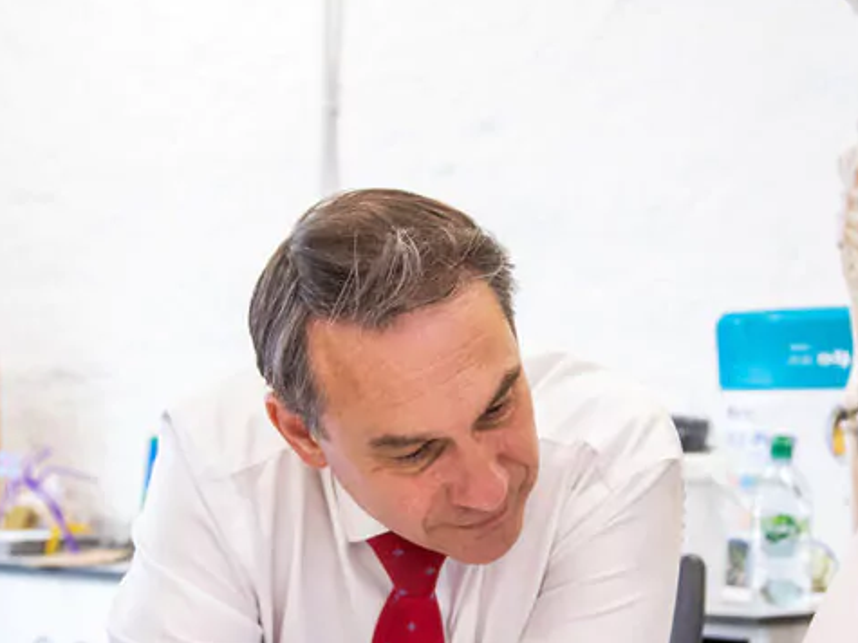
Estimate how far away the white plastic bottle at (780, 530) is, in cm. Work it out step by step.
Opposite edges: (782, 434), (782, 605)
Real span ≈ 30.9 cm
Span in pixels = 605 - 434 = 171 px
Focal length ≈ 1620 px
Distance from the camera = focal length · real span / span in pixels = 1620 · 30.9 / 171 = 292.7 cm
